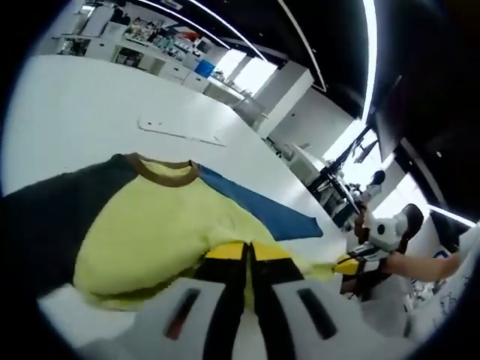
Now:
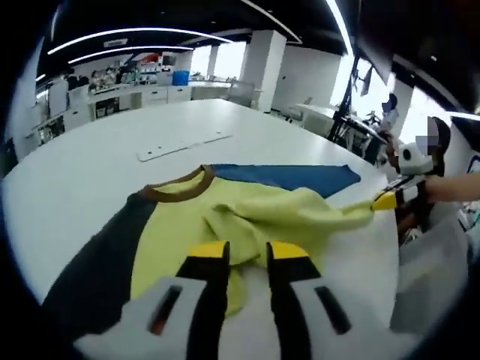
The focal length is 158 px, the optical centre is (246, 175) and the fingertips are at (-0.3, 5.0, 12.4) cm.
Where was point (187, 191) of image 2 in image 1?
[169, 178]
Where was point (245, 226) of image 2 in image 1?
[210, 237]
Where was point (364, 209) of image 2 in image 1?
[328, 269]
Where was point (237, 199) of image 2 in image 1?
[210, 207]
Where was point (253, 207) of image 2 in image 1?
[223, 221]
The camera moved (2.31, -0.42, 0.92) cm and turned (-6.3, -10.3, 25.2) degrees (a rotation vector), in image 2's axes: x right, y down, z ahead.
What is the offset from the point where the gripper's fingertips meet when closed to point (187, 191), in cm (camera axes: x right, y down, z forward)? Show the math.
Same point in image 1: (169, 178)
Lens distortion: too large to triangulate
Depth ≈ 25.5 cm
Right of the camera ≈ -10.0 cm
Down from the camera ≈ 2.7 cm
From the fingertips = (right, down, depth) - fingertips = (-10.0, 2.7, 25.5) - (-0.3, 5.0, 12.4) = (-9.7, -2.3, 13.1) cm
Between the fingers? no
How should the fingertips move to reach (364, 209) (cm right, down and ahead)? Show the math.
Same point in image 1: (328, 269)
Lens distortion: too large to triangulate
Depth ≈ 20.9 cm
Right of the camera ≈ 20.1 cm
Down from the camera ≈ 5.7 cm
From the fingertips = (right, down, depth) - fingertips = (20.1, 5.7, 20.9) - (-0.3, 5.0, 12.4) = (20.4, 0.7, 8.5) cm
Between the fingers? no
